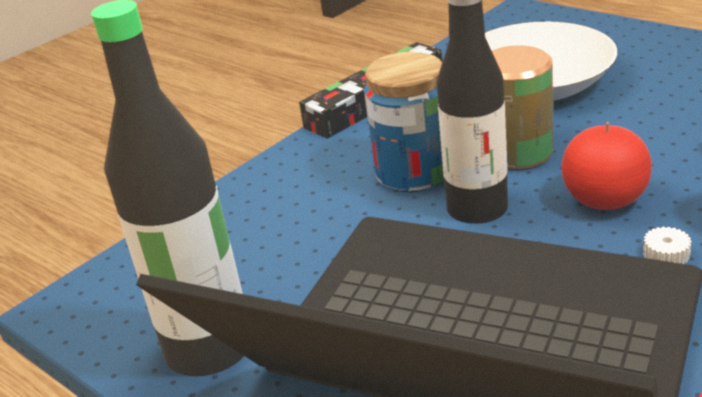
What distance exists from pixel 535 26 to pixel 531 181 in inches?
11.79

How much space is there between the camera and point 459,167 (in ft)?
2.756

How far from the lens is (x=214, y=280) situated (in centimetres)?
70.1

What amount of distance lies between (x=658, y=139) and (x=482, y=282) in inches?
12.06

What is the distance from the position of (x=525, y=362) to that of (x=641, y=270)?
0.332 metres

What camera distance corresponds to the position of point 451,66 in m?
0.796

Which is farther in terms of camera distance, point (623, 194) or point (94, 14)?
point (623, 194)

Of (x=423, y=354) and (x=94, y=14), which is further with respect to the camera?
(x=94, y=14)

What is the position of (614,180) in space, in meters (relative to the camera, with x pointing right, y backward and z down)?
(0.236, -0.817, -0.016)

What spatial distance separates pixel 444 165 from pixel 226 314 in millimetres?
347

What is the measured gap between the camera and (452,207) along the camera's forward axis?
875 mm

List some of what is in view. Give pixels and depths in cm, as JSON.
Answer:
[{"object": "bottle", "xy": [163, 193], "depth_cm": 64.5}, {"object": "can", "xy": [527, 105], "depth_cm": 89.4}]

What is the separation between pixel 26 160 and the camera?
2.609 metres

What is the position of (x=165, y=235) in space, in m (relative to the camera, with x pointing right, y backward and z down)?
(-0.135, -0.664, 0.027)

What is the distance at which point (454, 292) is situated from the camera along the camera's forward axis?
0.769 metres

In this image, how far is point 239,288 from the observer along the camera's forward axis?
0.739 meters

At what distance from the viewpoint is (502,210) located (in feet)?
2.864

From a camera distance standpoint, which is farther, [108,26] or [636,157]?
[636,157]
